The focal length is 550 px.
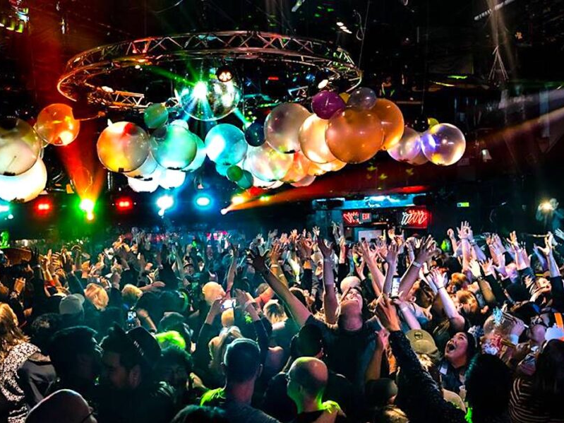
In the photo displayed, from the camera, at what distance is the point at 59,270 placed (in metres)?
8.47

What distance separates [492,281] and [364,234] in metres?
12.3

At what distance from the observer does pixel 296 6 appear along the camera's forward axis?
6.03 m

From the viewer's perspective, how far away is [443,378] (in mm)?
3178

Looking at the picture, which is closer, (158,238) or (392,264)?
(392,264)

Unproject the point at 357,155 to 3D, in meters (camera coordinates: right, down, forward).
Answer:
(0.50, -0.37, 3.67)

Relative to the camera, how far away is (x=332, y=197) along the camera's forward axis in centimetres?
1727

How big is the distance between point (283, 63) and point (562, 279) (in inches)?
124

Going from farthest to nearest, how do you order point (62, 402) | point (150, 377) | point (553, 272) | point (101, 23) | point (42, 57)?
point (42, 57) > point (101, 23) > point (553, 272) > point (150, 377) > point (62, 402)

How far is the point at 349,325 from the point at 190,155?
1.98 m

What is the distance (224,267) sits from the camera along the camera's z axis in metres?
8.75

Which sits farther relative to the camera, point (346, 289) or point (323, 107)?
point (346, 289)

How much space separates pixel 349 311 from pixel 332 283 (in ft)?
1.65

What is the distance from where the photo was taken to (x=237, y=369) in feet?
7.39

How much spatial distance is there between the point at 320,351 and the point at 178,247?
9.71 m

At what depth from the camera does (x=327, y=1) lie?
6.02 m

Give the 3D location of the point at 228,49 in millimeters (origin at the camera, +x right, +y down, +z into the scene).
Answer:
(-355, -1068, 3648)

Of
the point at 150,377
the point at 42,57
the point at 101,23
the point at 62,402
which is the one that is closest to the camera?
the point at 62,402

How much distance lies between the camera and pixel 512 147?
41.3 ft

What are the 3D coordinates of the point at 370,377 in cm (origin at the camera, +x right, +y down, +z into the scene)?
(45, 86, 287)

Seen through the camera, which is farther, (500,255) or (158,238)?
(158,238)

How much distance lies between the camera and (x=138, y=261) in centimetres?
874

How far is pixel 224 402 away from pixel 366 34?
17.7 feet
